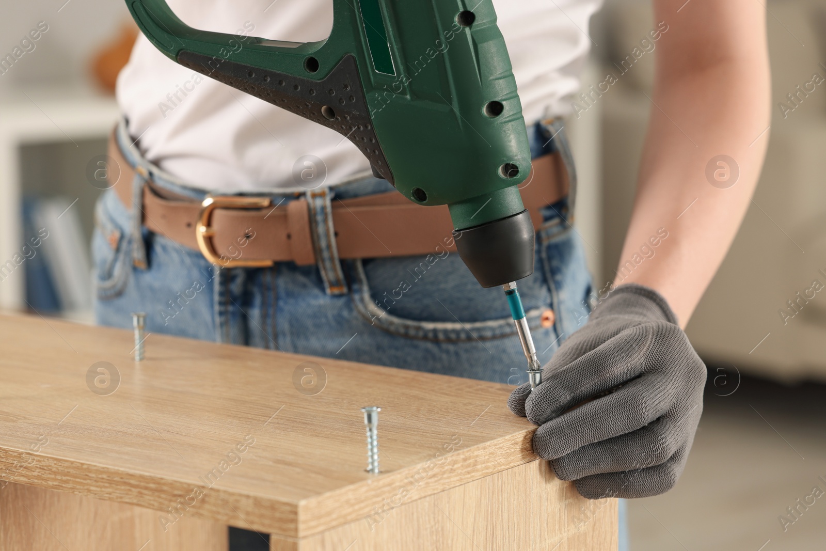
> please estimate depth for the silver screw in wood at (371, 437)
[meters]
approximately 0.633 m
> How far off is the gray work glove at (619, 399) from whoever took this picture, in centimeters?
approximately 67.2 cm
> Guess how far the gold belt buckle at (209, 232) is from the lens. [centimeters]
approximately 85.9 cm
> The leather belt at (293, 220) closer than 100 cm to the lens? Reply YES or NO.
YES
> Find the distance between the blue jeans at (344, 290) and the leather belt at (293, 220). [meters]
approximately 0.058 m
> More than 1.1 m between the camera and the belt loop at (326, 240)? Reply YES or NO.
NO
